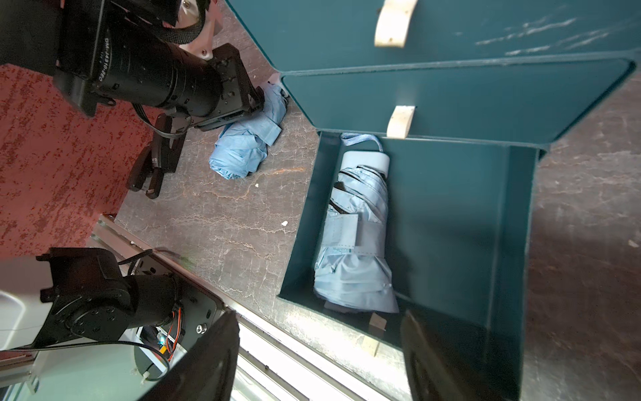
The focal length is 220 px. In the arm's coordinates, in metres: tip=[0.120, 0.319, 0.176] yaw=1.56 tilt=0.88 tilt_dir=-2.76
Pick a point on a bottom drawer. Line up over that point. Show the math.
Bottom drawer: at (450, 208)
Going straight down, the gripper lands at: (374, 301)
Offset right in the picture ≈ 0.076 m
Offset up in the picture ≈ 0.085 m
Picture right, in the arm's axes = (cos(yaw), sin(yaw)) = (cos(1.56), sin(1.56)) = (0.011, 1.000)
Picture up, in the arm's axes = (-sin(yaw), cos(yaw)) = (-1.000, 0.011)
Move = offset right × picture right + offset up × picture up = 0.076 × (0.011, 1.000) + 0.085 × (-1.000, 0.011) = (-0.084, 0.077) m
Goal = tip + move = (0.120, 0.319) + (-0.084, 0.077) = (0.036, 0.396) m
Distance to move = √((-0.084)² + 0.077²) = 0.114 m
Lined up already (within 0.02 m)? 0.114 ≥ 0.02, so no
